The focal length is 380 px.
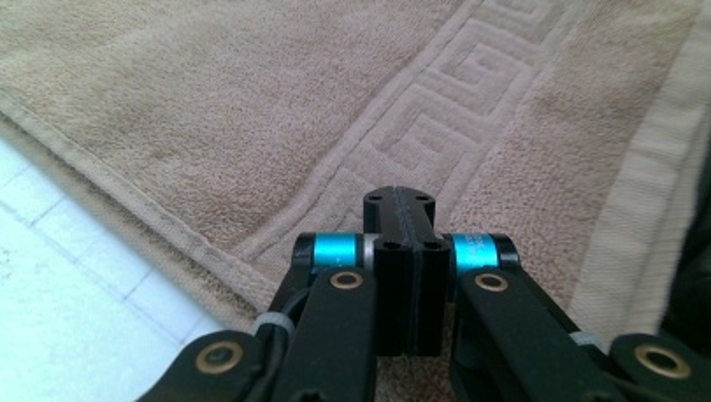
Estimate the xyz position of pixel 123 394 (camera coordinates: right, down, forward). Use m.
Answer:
(-0.061, 0.050, 0.099)

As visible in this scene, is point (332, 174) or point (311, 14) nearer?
point (332, 174)

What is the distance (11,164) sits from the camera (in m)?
0.142

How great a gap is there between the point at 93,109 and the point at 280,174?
0.274ft

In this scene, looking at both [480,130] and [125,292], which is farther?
[480,130]

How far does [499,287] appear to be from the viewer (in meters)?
0.070

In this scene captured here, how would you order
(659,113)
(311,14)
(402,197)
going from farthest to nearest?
(311,14) > (659,113) > (402,197)

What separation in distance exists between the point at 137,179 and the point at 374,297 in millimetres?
109

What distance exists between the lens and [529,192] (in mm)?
126

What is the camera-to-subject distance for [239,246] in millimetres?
121

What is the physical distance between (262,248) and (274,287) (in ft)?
0.046

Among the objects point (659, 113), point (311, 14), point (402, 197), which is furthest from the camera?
point (311, 14)

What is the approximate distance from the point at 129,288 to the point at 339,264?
0.074m

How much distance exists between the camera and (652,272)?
113 mm

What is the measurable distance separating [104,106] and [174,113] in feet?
0.094

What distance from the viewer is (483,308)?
0.212 feet

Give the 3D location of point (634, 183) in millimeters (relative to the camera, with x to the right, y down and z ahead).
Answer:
(95, -6, 128)

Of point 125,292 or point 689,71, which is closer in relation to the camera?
point 125,292

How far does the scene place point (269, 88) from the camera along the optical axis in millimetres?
159

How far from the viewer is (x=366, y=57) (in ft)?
0.549

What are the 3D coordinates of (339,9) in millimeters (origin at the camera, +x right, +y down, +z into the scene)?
(-8, -92, 183)

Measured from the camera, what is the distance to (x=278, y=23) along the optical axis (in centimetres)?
17.7

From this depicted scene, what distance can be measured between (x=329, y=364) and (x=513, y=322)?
0.030 m
